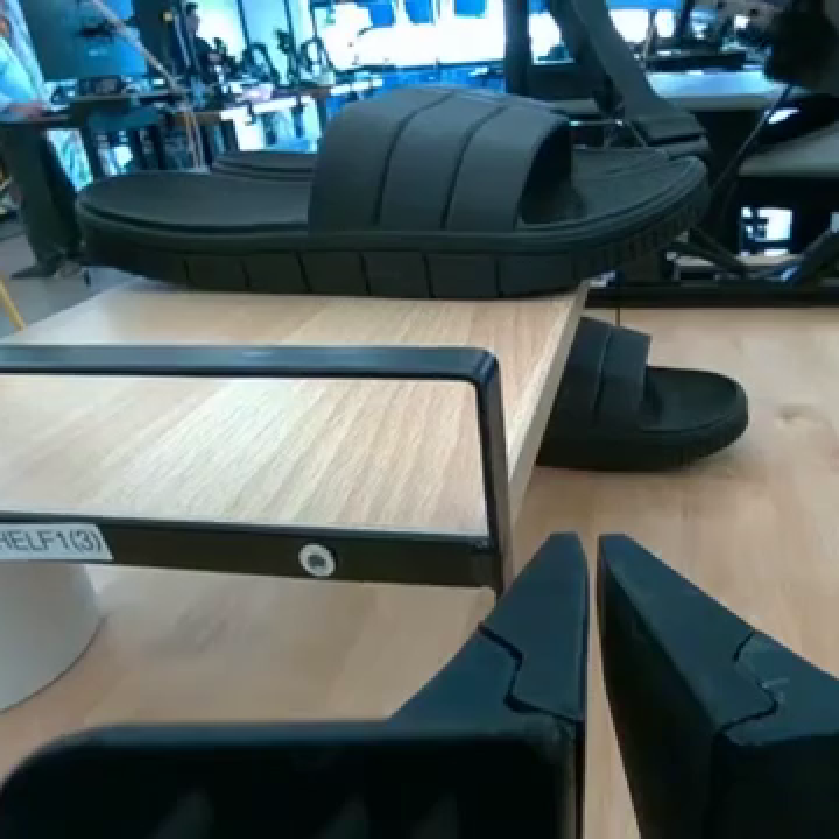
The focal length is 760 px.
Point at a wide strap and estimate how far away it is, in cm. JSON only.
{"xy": [436, 159], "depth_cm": 24.8}
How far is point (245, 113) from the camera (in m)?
3.61
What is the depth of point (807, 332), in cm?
60.4
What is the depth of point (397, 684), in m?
0.30
